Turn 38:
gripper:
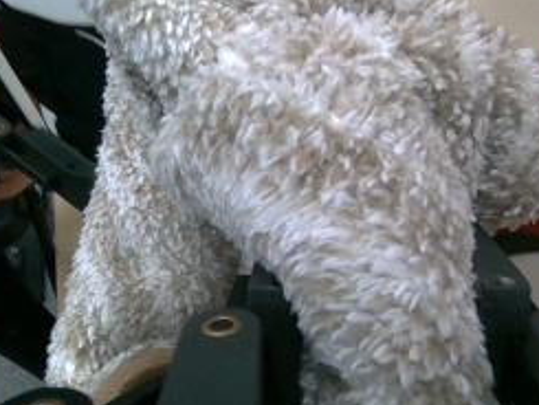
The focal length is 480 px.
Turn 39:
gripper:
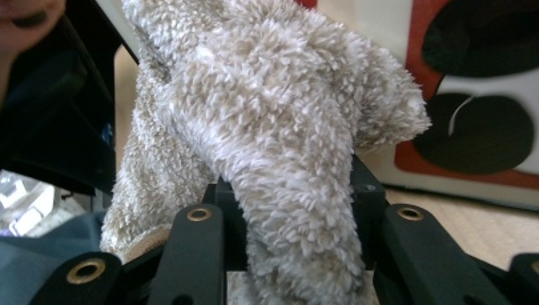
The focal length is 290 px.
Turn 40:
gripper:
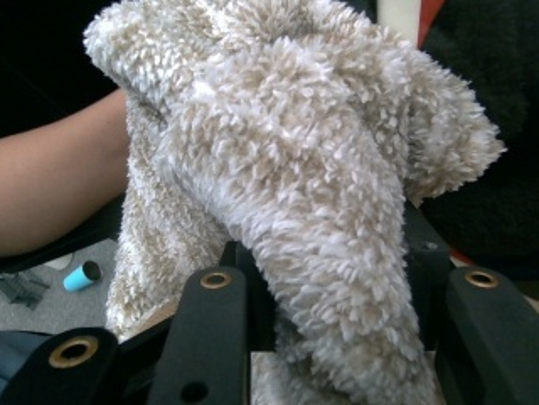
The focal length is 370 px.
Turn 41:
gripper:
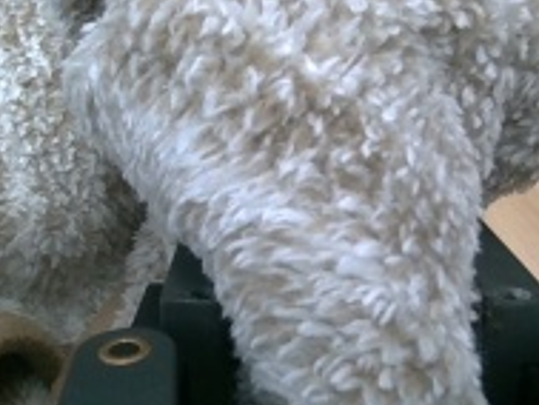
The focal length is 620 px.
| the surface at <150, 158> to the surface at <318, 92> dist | 2 centimeters. |
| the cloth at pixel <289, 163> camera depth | 7 centimeters. |
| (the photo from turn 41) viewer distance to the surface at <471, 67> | 8 centimeters. |
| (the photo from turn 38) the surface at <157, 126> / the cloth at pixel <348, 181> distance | 5 centimeters. |
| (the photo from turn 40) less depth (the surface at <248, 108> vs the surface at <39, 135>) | The surface at <248, 108>. |
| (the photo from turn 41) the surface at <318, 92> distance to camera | 7 centimeters. |
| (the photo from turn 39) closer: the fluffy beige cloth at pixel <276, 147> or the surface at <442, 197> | The fluffy beige cloth at pixel <276, 147>. |
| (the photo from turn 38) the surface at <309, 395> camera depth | 8 centimeters. |
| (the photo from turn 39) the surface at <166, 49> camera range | 8 centimeters. |
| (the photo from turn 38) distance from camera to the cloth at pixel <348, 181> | 8 centimeters. |
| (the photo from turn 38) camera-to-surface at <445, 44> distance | 8 centimeters. |
